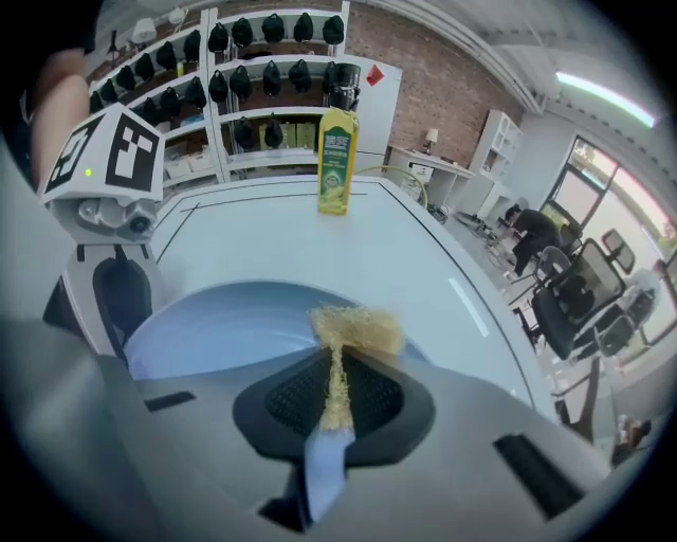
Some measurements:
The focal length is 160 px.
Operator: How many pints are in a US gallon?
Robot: There are 8 pints in a US gallon.
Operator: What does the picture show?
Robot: A gripper holds a bristly tan brush over a bluish dish on a white table, with a yellow bottle, shelves of black items and office chairs beyond.
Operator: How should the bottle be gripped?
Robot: Upright, around its body
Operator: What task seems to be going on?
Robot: Possibly cleaning a dish with a brush
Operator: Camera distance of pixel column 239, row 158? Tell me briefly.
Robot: Pixel column 239, row 158 lies at roughly 1.191m from the camera.
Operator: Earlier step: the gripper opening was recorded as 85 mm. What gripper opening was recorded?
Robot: 85 mm
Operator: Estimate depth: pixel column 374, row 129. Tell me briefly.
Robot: Pixel column 374, row 129 appears at a camera distance of 1.174m.
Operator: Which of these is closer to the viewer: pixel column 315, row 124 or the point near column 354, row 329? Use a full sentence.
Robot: Between pixel column 315, row 124 and the point near column 354, row 329, the one closer to the camera is the point near column 354, row 329.
